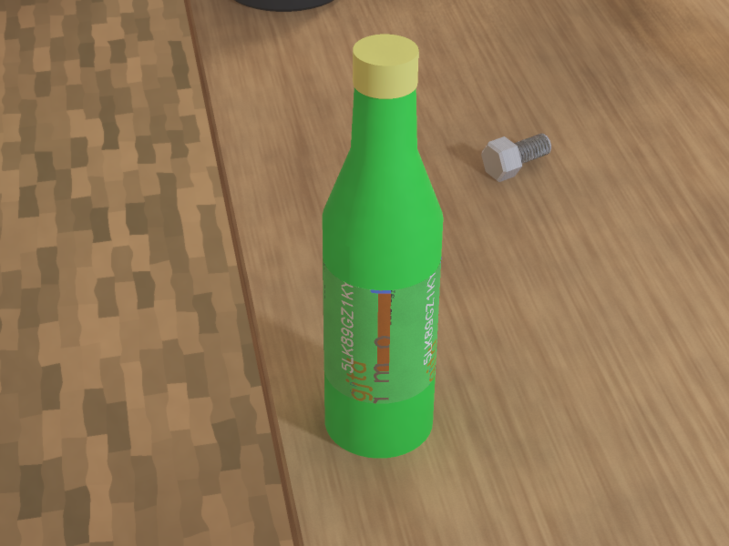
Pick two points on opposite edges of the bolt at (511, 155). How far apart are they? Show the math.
True size ≈ 5.0 cm
Opposite edges: (484, 165), (550, 141)
Apparent size = √((550 - 484)² + (165 - 141)²) = 70 px
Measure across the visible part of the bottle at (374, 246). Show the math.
True size ≈ 5.8 cm
Opposite edges: (323, 246), (441, 246)
Apparent size = 441 - 323 = 118 px
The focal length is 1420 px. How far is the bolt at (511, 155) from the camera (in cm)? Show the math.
Depth = focal length × true size / apparent size = 1420 × 5.0 / 70 = 101.4 cm
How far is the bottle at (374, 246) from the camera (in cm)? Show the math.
Depth = focal length × true size / apparent size = 1420 × 5.8 / 118 = 69.8 cm
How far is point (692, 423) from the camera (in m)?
0.786
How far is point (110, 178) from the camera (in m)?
2.084
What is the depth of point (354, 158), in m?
0.673
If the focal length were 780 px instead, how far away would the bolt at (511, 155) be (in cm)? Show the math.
Depth = focal length × true size / apparent size = 780 × 5.0 / 70 = 55.7 cm
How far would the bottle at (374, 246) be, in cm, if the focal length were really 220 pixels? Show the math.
Depth = focal length × true size / apparent size = 220 × 5.8 / 118 = 10.8 cm
